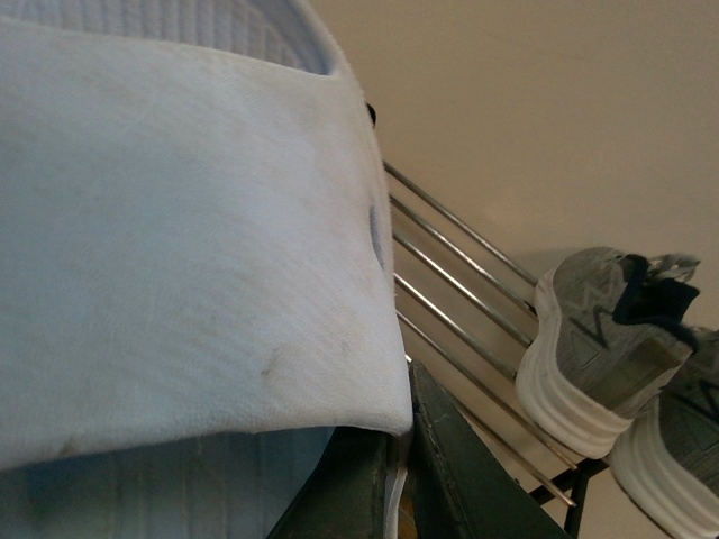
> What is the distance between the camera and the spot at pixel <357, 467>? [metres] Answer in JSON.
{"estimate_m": 0.065}
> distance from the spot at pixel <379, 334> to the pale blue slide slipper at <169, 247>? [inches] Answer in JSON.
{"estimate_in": 1.4}
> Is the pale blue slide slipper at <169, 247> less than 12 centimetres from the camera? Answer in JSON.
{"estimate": true}
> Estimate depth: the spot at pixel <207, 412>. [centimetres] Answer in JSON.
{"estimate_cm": 5.8}
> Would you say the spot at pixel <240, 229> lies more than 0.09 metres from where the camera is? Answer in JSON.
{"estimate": false}
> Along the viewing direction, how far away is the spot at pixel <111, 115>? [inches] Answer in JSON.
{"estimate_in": 2.5}
